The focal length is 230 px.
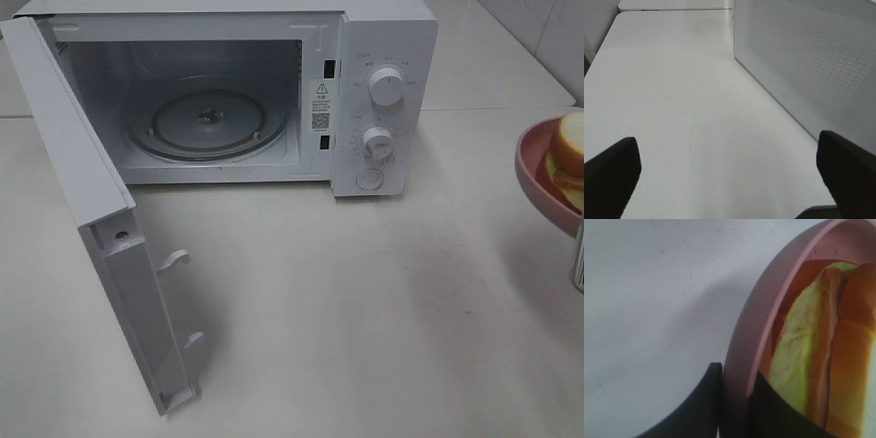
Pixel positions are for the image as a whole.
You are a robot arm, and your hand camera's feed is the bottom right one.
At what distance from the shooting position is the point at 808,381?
121 millimetres

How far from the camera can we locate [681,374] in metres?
0.28

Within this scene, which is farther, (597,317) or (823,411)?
(597,317)

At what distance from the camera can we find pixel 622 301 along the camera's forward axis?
0.743 feet

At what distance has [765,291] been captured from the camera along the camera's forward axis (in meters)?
0.10

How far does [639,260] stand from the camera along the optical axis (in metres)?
0.23

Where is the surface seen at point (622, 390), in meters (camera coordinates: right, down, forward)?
(-0.111, 0.073, 0.237)

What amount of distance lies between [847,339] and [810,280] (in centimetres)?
3.7

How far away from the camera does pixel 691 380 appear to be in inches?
11.45

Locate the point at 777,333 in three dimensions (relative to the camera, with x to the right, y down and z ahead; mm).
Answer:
(25, 8, 120)

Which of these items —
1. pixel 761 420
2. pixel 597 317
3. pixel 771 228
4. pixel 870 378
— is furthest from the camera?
pixel 771 228

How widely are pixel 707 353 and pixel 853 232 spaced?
0.21 m

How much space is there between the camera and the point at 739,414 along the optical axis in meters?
0.09

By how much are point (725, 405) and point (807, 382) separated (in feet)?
0.17

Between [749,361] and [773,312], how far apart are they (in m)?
0.02

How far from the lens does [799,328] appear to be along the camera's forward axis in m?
0.12

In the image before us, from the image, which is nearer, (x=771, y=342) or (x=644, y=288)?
(x=771, y=342)
